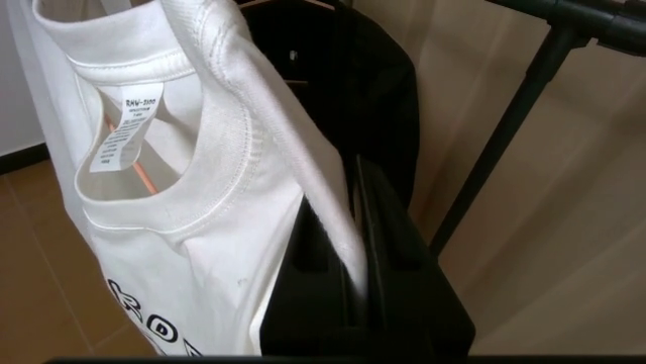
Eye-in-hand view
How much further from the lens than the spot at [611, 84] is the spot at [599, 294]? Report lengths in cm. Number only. 14.7
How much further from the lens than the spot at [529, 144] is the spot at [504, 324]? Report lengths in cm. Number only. 24.3
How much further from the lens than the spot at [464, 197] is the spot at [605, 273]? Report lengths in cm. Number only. 20.7
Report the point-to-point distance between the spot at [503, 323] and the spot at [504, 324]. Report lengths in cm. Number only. 0.3
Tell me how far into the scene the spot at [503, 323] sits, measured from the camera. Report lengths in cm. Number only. 82.3
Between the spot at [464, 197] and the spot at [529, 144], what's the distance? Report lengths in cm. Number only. 30.3
